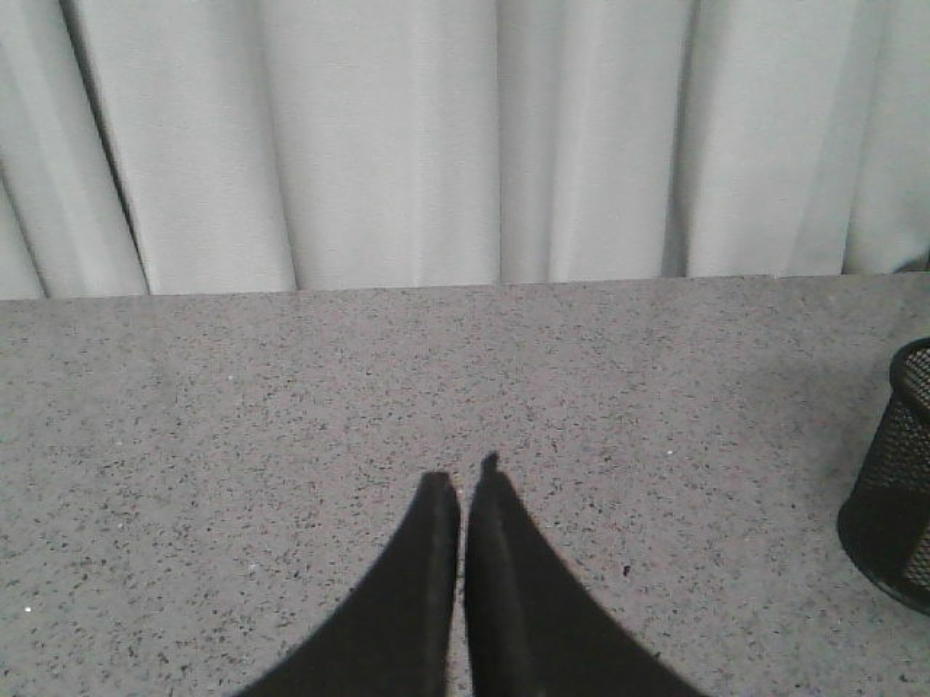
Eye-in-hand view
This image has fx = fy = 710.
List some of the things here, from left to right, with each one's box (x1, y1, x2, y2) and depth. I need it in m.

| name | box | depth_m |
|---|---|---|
| white curtain | [0, 0, 930, 298] | 0.474 |
| black mesh pen holder | [838, 338, 930, 614] | 0.329 |

